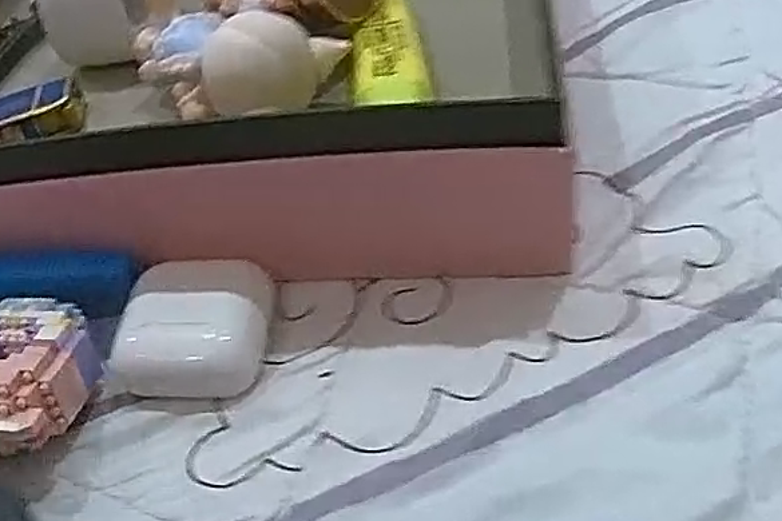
Input: To keep the pink brick-built toy in the shot while discarding one half, right or left, which half goes?
Output: right
Input: If the pink brick-built toy were pushed directly away from the centre of the photo, which way would it move in the image, right or left?
Output: left
